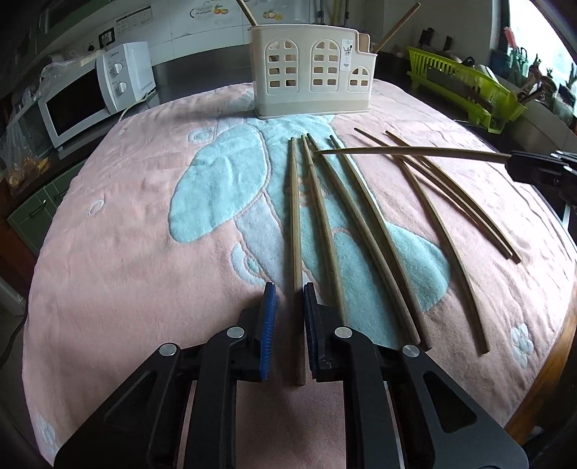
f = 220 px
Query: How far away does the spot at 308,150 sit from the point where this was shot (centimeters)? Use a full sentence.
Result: The camera sees the spot at 308,150 at a depth of 22.5 cm.
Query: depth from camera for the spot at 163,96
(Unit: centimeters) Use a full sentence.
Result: The distance from the camera to the spot at 163,96 is 55.9 cm.
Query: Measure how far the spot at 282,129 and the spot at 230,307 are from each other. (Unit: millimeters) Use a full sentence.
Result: In the real scene, the spot at 282,129 and the spot at 230,307 are separated by 228 mm, point to point.
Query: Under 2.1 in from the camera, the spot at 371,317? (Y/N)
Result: N
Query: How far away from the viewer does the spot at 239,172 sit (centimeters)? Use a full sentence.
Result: Relative to the camera, the spot at 239,172 sits at a depth of 20.5 cm.
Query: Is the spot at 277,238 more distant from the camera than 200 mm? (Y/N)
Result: N
